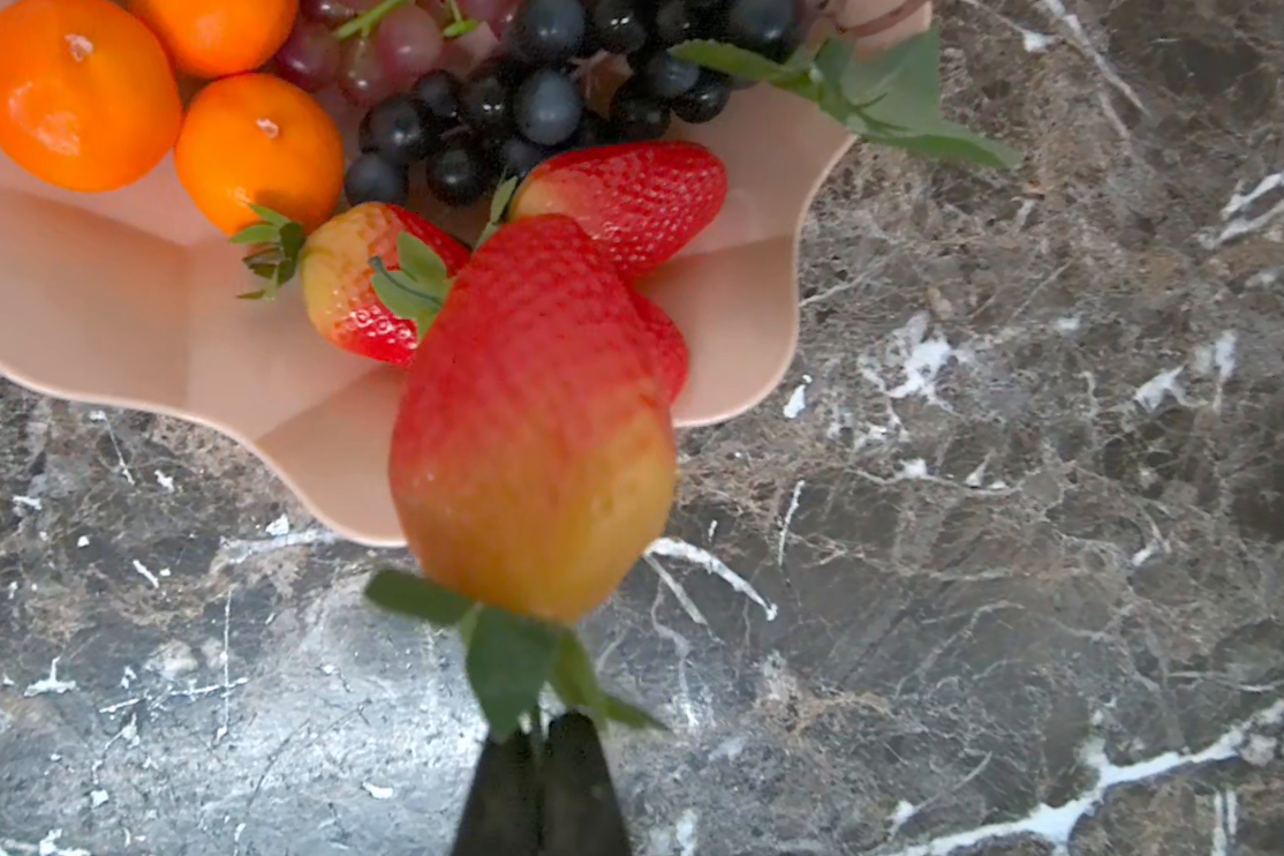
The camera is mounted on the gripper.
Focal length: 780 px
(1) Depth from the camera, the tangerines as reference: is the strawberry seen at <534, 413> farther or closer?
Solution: Closer
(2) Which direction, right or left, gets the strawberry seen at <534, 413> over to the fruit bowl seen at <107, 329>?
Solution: Left
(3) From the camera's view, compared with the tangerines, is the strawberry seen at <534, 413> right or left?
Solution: Right
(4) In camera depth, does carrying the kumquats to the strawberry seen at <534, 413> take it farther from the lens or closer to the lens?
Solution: Closer
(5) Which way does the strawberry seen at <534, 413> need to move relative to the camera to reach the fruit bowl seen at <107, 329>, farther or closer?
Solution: Farther
